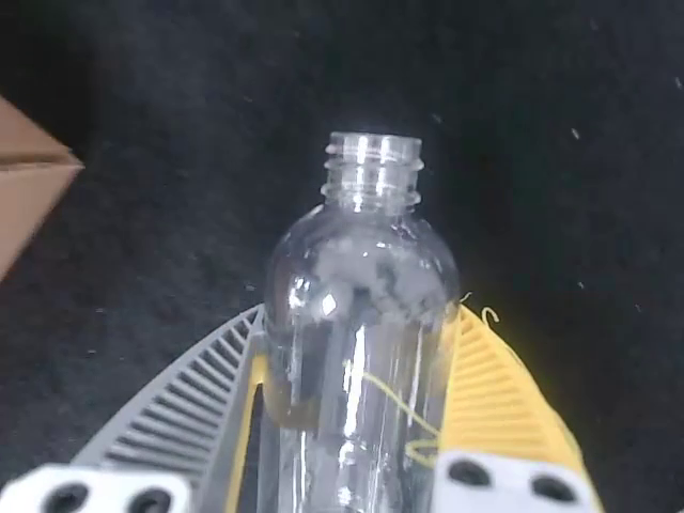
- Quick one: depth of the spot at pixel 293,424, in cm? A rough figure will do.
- 11 cm
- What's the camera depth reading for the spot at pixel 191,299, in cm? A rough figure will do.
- 16 cm
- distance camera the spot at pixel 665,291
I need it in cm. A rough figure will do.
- 15 cm
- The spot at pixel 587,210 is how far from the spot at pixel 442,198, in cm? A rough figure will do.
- 4 cm
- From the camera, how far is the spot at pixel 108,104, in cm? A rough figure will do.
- 15 cm
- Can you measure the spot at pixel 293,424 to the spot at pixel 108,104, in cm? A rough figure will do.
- 11 cm
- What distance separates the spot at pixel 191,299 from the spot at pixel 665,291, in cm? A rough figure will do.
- 15 cm
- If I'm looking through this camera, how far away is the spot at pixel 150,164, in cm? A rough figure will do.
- 15 cm
